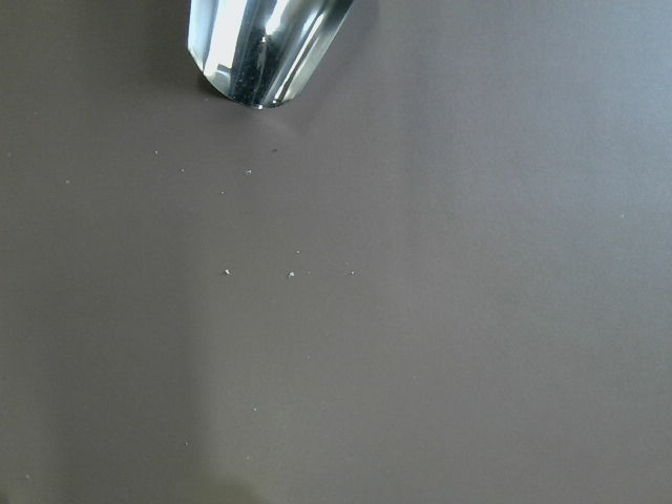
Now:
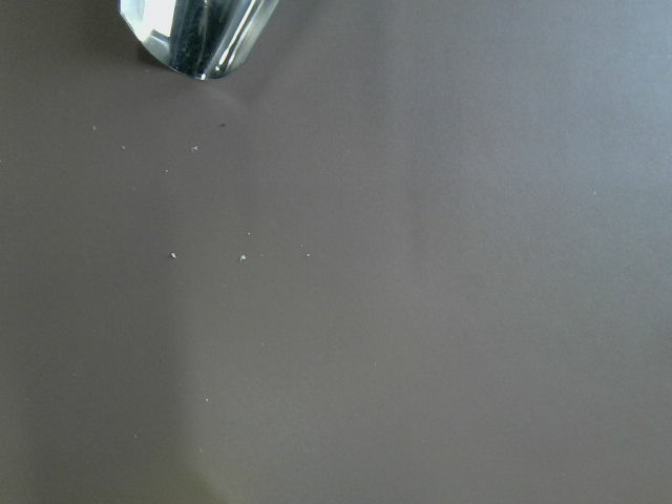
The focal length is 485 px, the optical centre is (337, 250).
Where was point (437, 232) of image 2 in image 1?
[473, 252]
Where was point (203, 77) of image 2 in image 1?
[260, 107]
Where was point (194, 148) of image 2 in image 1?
[248, 172]
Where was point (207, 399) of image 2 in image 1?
[255, 408]
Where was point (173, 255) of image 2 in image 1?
[227, 272]
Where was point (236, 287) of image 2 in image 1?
[285, 302]
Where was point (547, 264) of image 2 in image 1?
[577, 283]
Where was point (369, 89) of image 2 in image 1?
[411, 118]
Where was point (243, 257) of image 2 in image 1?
[291, 274]
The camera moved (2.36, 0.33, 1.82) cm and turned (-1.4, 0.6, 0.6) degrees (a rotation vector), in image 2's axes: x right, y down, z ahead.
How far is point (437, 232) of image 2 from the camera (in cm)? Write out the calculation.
Same point in image 1: (473, 252)
Lens distortion: small
With the camera's turn undone = (473, 252) rotated by (1.4, -0.6, -0.6) degrees = (468, 239)
Disparity in x = 468 − 437 = 31 px
Pixels from centre = 468 − 337 = 131 px
Depth = (focal length × move right − pixels from centre × move ahead) ÷ disparity = (485 × 2.36 − 131 × 1.82) ÷ 31 = (1144.6 − 238.42) ÷ 31 = 906.18 ÷ 31 = 29.2 cm
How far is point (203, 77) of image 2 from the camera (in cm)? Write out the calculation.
Same point in image 1: (260, 107)
Lens distortion: small
With the camera's turn undone = (260, 107) rotated by (1.4, -0.6, -0.6) degrees = (253, 95)
Disparity in x = 253 − 203 = 50 px
Pixels from centre = 253 − 337 = -84 px
Depth = (focal length × move right − pixels from centre × move ahead) ÷ disparity = (485 × 2.36 − (-84) × 1.82) ÷ 50 = (1144.6 − (-152.88)) ÷ 50 = 1297.48 ÷ 50 = 25.9 cm
